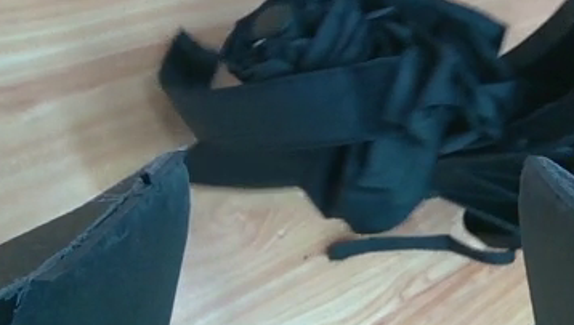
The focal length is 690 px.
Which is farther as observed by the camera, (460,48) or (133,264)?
(460,48)

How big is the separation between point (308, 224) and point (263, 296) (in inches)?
1.99

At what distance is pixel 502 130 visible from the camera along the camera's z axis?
0.976ft

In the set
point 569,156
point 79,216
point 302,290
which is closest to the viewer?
point 79,216

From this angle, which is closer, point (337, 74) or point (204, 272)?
point (337, 74)

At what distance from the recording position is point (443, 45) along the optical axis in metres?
0.262

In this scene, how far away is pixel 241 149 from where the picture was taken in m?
0.295

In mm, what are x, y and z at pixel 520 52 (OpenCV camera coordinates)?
(111, -52, 316)

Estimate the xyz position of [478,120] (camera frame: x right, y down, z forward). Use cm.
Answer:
(8.2, -1.8, 28.8)

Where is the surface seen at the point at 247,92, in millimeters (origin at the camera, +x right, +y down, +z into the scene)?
(-15, -28, 275)

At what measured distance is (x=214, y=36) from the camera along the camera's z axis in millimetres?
408

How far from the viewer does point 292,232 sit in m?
0.414

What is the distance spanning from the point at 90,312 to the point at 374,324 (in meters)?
0.353

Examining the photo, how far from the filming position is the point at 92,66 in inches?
14.53

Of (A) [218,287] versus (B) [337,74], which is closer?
(B) [337,74]

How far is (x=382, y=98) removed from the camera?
0.257 meters

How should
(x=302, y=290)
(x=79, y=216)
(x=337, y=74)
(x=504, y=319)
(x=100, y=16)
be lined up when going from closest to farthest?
1. (x=79, y=216)
2. (x=337, y=74)
3. (x=100, y=16)
4. (x=302, y=290)
5. (x=504, y=319)

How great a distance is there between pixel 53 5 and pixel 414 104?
20.7 centimetres

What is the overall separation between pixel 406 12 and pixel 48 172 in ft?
0.624

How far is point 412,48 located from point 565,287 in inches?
6.32

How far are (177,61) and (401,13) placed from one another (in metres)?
0.128

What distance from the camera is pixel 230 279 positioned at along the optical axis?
390 mm

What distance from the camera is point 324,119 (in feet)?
0.853
